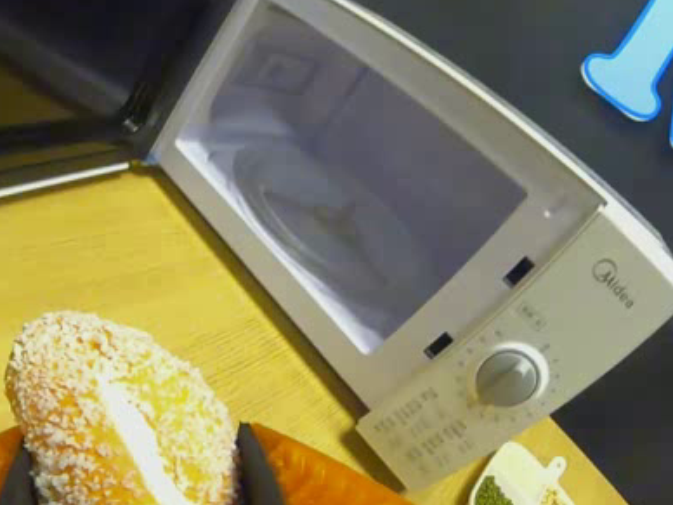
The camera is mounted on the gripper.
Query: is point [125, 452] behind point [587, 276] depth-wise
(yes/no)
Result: No.
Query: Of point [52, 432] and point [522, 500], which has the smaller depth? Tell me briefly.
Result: I'd say point [52, 432].
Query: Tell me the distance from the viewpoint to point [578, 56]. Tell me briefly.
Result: I'd say 635mm.
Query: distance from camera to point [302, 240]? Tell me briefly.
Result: 439mm, roughly.
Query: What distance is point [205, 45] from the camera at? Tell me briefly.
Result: Approximately 407mm.
